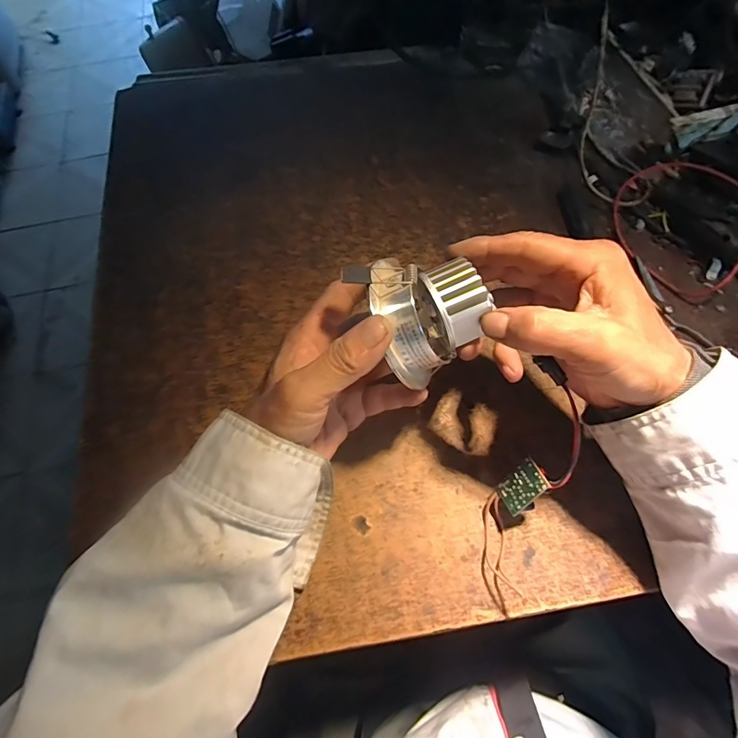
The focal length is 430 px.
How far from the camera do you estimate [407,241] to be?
417 millimetres

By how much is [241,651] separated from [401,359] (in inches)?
7.38

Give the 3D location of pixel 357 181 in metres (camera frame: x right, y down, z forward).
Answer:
(-0.012, -0.197, 0.447)

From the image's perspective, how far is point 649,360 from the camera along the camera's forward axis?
0.222 meters

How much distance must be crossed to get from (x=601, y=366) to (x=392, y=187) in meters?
0.310

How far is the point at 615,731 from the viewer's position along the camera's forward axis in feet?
1.484

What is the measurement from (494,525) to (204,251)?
346 millimetres

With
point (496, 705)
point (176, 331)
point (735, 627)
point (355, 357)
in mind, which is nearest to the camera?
point (355, 357)

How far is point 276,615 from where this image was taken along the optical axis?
256mm

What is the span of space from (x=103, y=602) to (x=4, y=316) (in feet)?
4.820

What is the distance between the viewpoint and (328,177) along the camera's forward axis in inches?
17.65

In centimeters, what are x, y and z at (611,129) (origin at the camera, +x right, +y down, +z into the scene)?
(26.9, -26.7, 47.3)

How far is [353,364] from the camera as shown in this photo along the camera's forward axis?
0.226 meters

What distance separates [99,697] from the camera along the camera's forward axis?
204mm

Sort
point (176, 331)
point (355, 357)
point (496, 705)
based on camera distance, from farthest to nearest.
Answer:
point (496, 705) > point (176, 331) > point (355, 357)

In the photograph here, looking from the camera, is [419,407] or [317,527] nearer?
[317,527]

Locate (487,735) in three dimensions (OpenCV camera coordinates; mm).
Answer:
(110, 341, 395)

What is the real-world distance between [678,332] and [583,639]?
1.208ft

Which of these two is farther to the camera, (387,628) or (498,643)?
(498,643)

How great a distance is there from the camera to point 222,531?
23.0cm

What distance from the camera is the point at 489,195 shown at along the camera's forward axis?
44.2cm

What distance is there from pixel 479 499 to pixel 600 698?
0.348m

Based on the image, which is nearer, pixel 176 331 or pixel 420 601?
pixel 420 601
